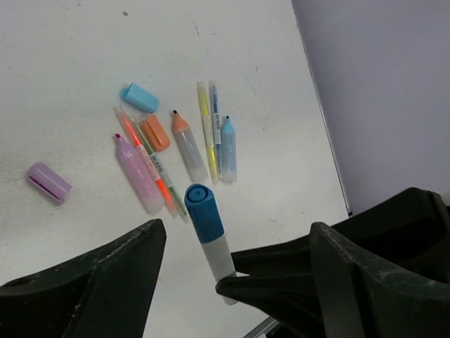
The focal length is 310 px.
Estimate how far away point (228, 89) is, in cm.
50.4
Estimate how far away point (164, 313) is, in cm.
39.0
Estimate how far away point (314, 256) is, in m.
0.14
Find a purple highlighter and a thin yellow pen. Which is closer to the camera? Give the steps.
Purple highlighter: pixel (43, 177), depth ≈ 30.5 cm
Thin yellow pen: pixel (201, 87), depth ≈ 46.8 cm
Comparison: 30.5 < 46.8
Answer: purple highlighter
